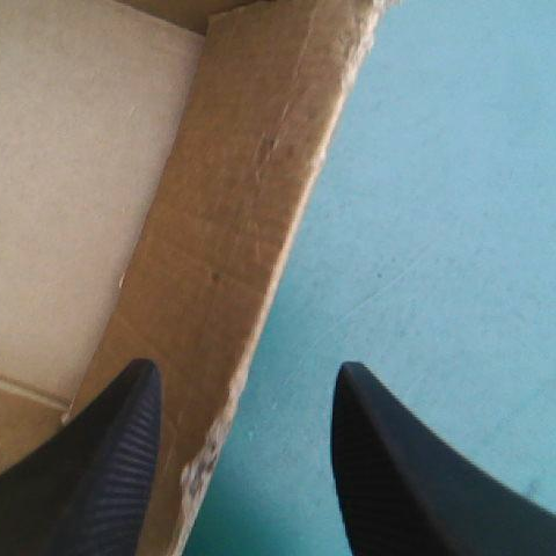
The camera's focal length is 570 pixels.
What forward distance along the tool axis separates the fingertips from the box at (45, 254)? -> 13.6 cm
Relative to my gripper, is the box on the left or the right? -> left
